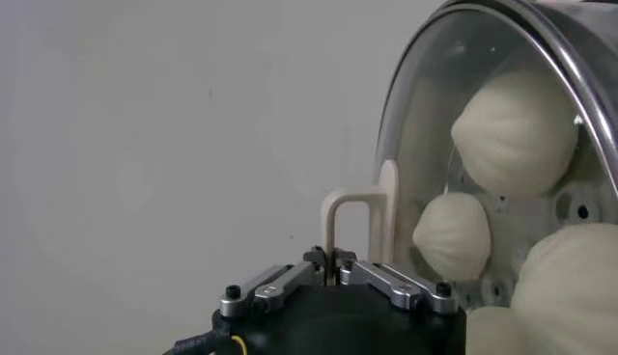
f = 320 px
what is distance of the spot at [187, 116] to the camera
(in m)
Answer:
0.50 meters, roughly.
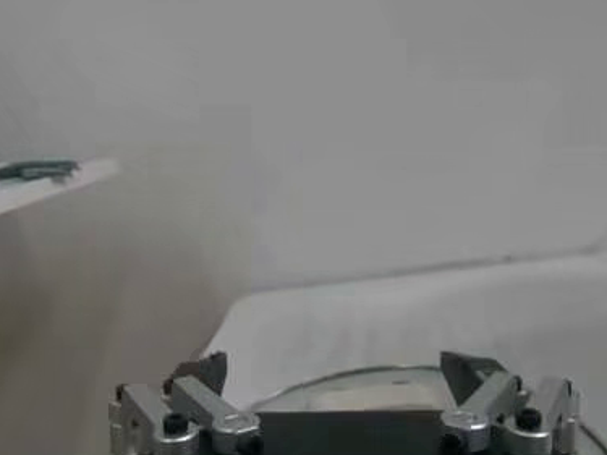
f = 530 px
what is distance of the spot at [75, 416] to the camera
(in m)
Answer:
0.82 meters, roughly.
